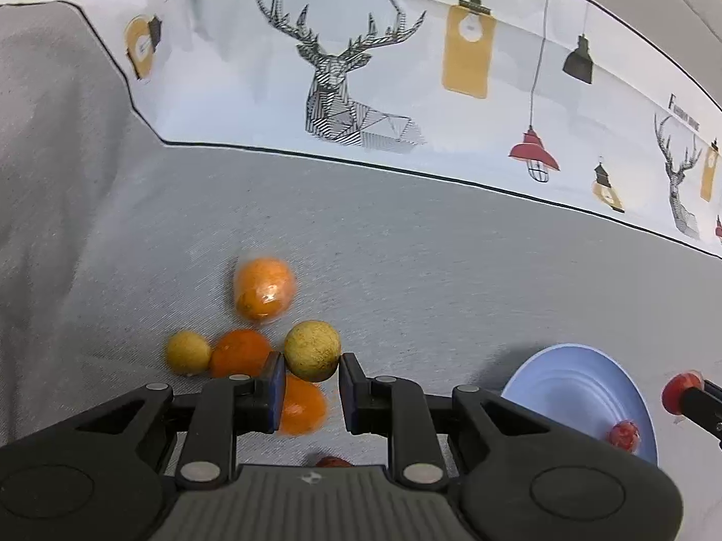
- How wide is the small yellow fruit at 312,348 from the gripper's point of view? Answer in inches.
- 1 in.
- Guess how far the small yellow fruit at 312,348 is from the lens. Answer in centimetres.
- 15 cm.
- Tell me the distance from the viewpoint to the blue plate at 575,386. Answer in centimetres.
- 24 cm.
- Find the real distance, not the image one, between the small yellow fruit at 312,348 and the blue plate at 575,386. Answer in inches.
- 9 in.
